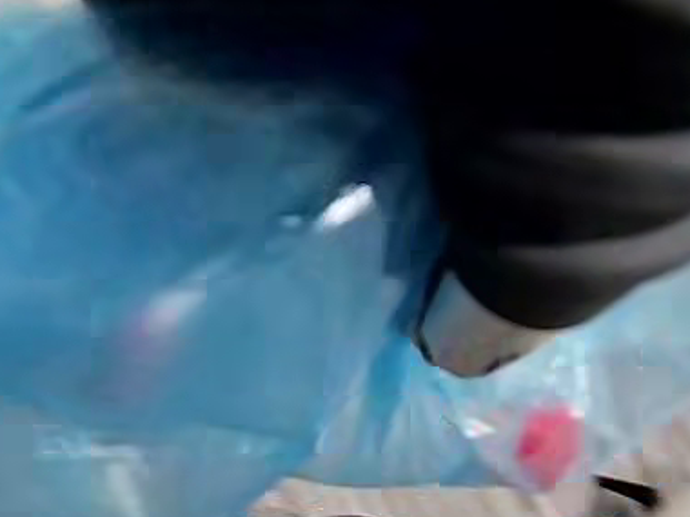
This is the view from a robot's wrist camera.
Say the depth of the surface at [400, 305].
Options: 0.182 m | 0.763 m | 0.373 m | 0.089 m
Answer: 0.089 m
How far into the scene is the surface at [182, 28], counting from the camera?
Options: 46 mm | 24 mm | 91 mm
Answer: 91 mm
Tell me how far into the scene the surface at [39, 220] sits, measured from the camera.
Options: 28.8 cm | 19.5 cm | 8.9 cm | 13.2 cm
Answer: 8.9 cm
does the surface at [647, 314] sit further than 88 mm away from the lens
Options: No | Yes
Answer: Yes
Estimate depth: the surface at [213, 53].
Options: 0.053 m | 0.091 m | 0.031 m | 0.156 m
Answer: 0.091 m
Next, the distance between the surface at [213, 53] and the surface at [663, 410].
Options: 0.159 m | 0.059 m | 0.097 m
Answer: 0.159 m
